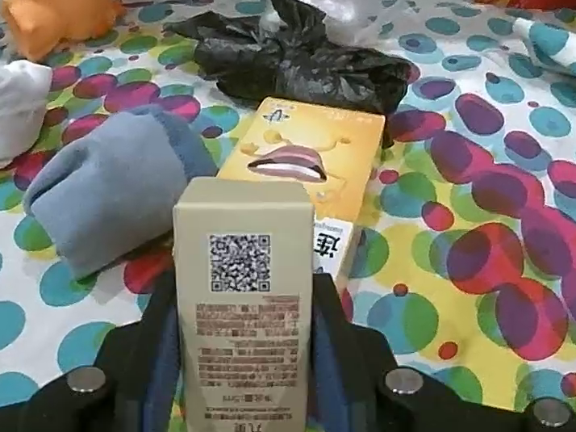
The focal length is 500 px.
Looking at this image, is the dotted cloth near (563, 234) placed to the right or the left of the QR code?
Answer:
Right
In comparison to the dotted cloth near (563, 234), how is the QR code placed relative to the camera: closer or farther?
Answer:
Closer
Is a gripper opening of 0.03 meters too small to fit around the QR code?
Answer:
No
